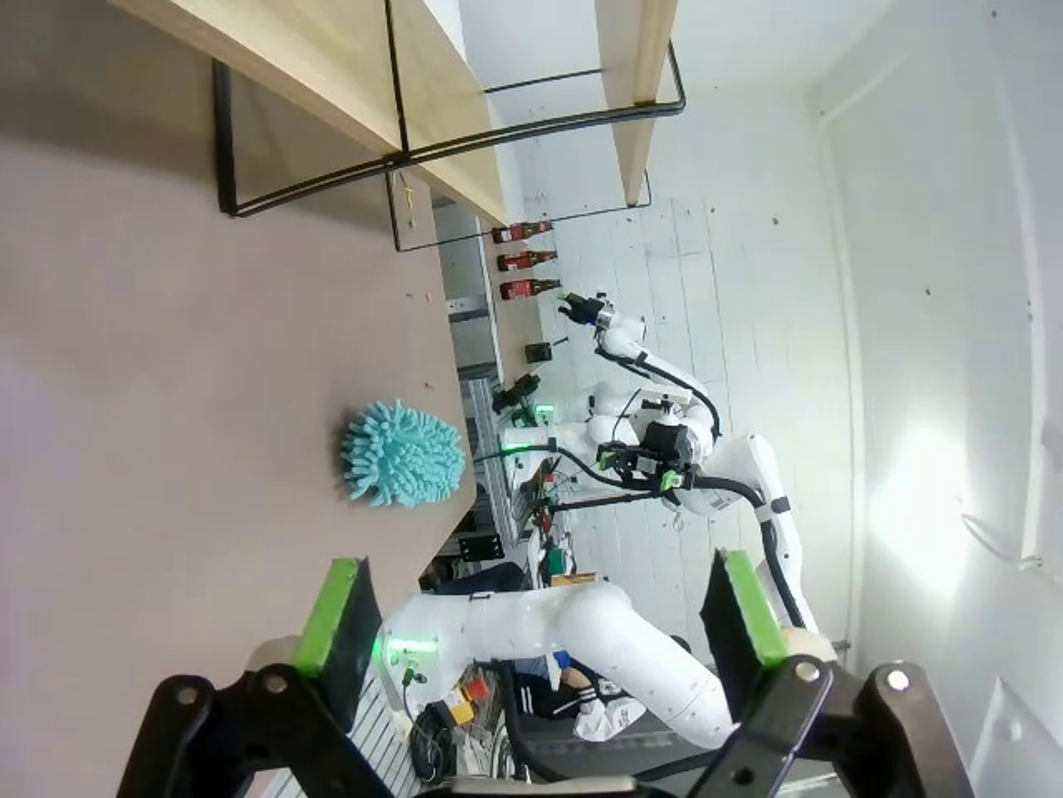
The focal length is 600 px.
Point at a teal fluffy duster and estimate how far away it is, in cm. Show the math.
Pixel: (404, 456)
Edges: (402, 406), (402, 504)
Size in the image = 504 − 406 = 98 px
True size ≈ 10.4 cm
Depth = focal length × true size / size in the image = 600 × 10.4 / 98 = 63.7 cm
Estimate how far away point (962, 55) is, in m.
1.553
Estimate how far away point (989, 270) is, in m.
1.784
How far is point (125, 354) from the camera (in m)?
0.309
